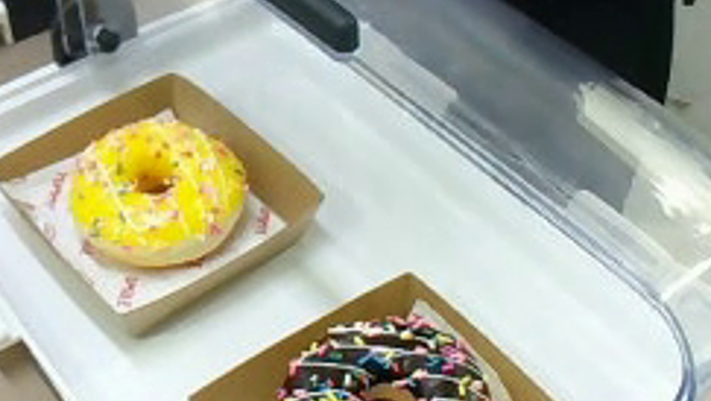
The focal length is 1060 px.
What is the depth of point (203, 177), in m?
0.55
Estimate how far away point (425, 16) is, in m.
0.40
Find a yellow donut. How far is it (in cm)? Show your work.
Position in the image: (159, 188)
Edge pixels: (71, 193), (244, 193)
Size in pixels = 244 − 71 = 173 px
Actual size ≈ 9.1 cm
Distance = focal length × actual size ÷ size in pixels = 1060 × 9.1 ÷ 173 = 55.8 cm
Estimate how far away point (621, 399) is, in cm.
48.6
